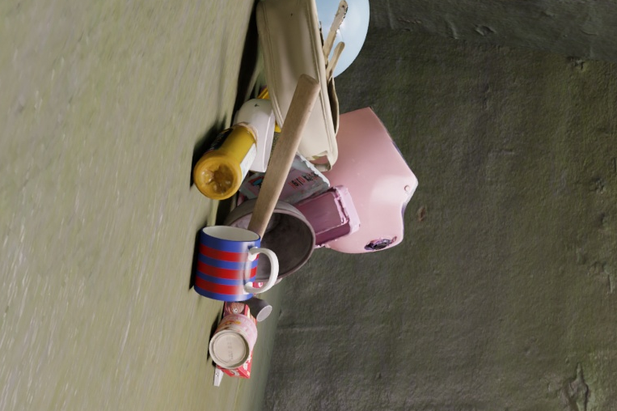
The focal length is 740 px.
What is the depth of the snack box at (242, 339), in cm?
131.5
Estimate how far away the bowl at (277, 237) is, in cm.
108.0
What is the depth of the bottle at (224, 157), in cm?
88.2
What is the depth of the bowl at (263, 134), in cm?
105.3
